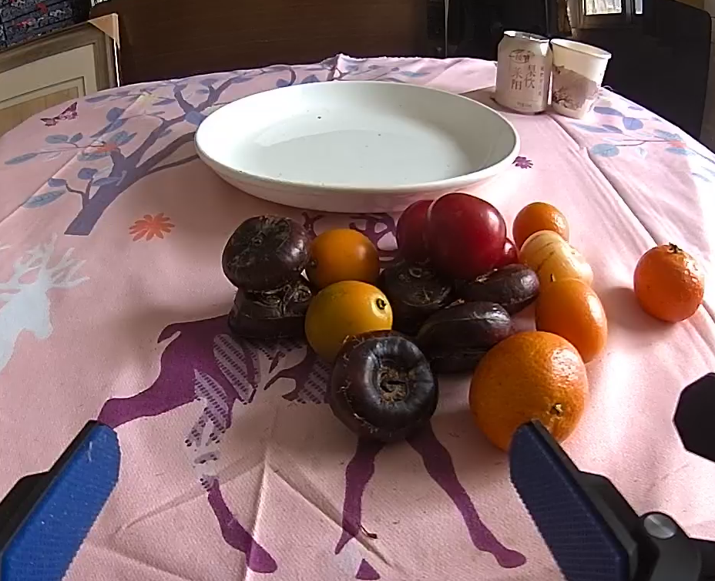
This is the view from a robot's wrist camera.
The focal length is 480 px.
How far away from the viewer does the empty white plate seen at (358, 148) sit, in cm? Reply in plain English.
39.0 centimetres or so.
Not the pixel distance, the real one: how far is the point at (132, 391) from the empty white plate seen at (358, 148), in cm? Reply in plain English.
Close to 27.6 centimetres.
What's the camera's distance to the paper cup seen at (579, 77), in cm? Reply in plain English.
46.0 centimetres or so.
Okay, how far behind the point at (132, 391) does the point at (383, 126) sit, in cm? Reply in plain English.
Roughly 23.6 centimetres farther from the camera.
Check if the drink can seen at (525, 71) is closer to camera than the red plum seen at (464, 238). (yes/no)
No
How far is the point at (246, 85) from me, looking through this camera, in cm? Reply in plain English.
It's about 55.6 centimetres away.
